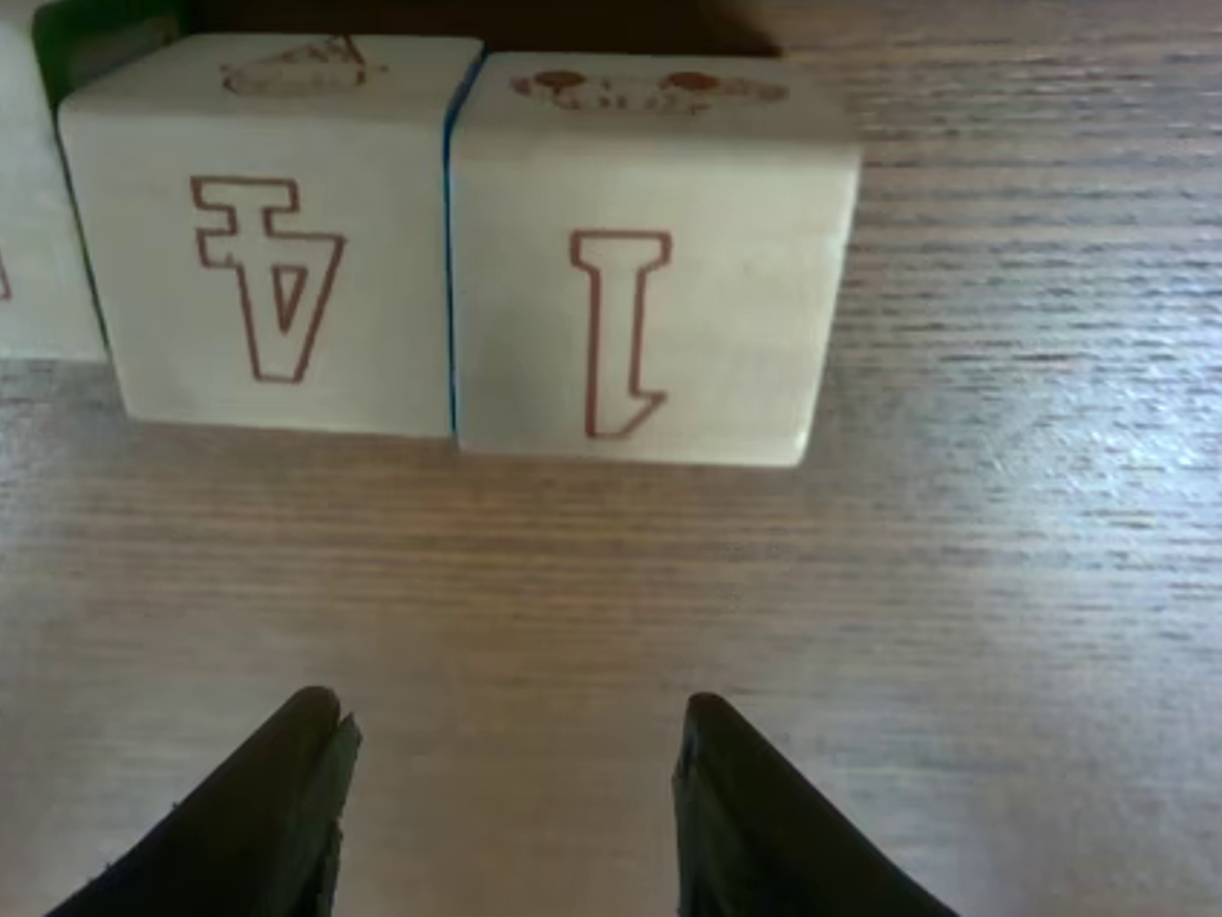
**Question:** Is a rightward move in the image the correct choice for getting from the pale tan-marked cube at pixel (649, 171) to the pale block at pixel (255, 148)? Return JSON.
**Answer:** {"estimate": "no"}

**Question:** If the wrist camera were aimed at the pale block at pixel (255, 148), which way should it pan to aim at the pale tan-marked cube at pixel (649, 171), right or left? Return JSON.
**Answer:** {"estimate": "right"}

